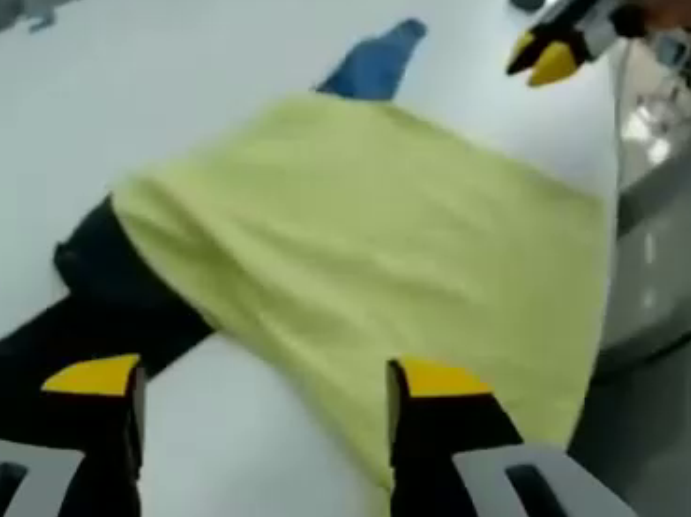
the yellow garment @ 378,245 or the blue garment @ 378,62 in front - The yellow garment.
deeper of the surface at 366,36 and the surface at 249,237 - The surface at 366,36.
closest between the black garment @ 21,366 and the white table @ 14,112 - The black garment.
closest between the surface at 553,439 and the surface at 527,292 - The surface at 553,439.
